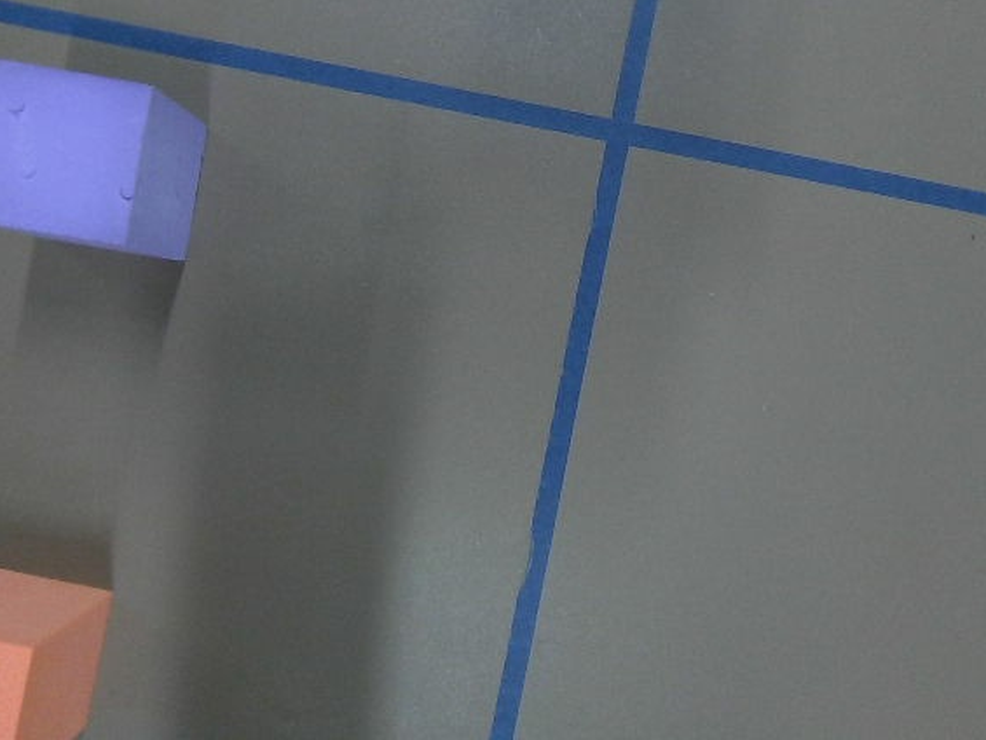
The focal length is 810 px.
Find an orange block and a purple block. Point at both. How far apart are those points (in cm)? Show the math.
Orange block: at (21, 636), depth ≈ 29.8 cm
Purple block: at (88, 159), depth ≈ 29.5 cm
Offset in the image plane ≈ 17.8 cm
Depth offset = 29.8 - 29.5 = 0.3 cm
Distance = √(offset in the image plane² + depth offset²) = √(17.8² + 0.3²) = 17.8 cm
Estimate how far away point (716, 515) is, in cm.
36.0
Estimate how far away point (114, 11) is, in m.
0.357
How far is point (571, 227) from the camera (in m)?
0.360
